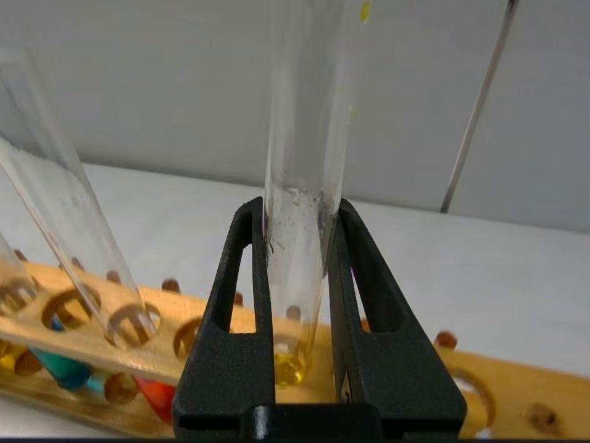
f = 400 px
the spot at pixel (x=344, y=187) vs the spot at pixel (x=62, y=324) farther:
the spot at pixel (x=344, y=187)
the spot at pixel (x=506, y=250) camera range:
12.0 inches
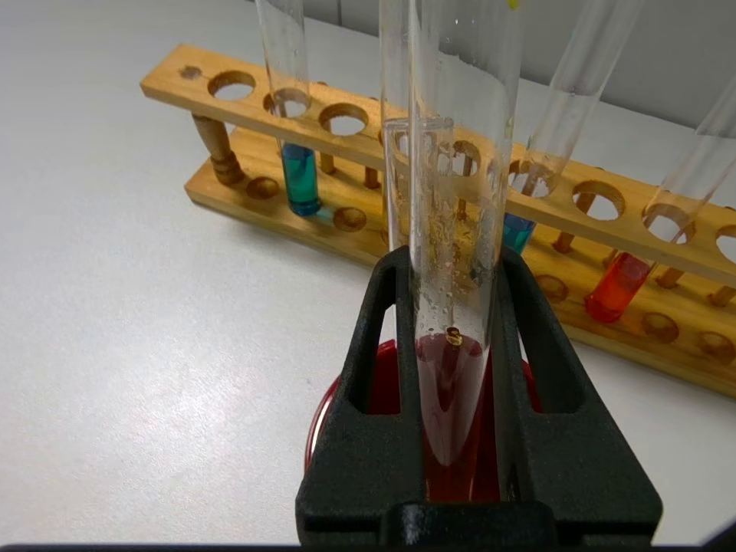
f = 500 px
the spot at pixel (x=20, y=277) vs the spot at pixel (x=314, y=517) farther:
the spot at pixel (x=20, y=277)
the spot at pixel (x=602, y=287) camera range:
9.4 inches
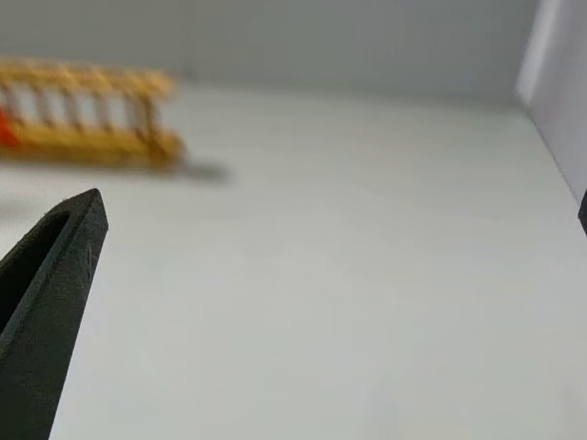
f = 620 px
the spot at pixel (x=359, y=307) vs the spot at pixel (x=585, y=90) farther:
the spot at pixel (x=585, y=90)
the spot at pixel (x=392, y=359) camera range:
16.4 inches
